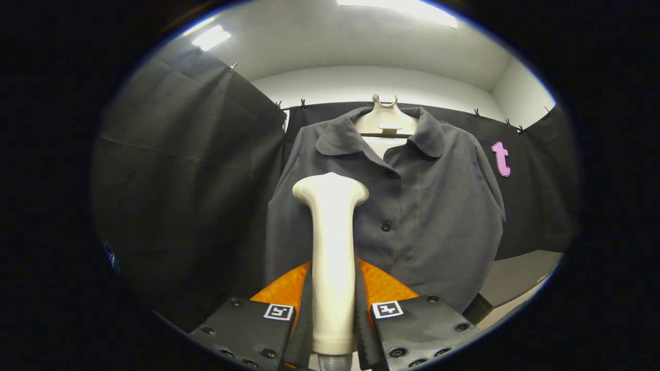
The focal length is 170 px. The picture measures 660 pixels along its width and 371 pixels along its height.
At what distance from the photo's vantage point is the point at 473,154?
25.8 centimetres

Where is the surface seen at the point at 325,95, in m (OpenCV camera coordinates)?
(-0.094, -1.129, 1.441)

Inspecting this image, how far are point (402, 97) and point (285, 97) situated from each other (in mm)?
1263

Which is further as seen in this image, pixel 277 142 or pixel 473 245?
pixel 277 142

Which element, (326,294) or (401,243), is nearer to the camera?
(326,294)

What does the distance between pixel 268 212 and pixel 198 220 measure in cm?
55.4

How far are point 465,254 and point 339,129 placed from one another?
1.236 ft

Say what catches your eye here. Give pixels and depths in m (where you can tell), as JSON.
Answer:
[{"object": "steamer", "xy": [332, 258], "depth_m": 0.112}, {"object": "hanger", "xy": [383, 121]}]

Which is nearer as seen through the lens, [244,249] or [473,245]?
[473,245]

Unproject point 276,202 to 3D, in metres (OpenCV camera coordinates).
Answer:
(-0.110, 0.023, 0.306)

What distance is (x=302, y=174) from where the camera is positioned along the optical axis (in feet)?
1.078

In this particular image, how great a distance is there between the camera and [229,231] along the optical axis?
0.759 m

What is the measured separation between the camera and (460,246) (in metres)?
0.217

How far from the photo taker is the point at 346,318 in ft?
0.247

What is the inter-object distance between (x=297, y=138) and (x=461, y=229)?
15.96 inches

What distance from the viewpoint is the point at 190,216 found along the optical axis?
20.24 inches

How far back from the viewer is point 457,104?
1147 mm

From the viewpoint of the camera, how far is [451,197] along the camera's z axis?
0.820ft
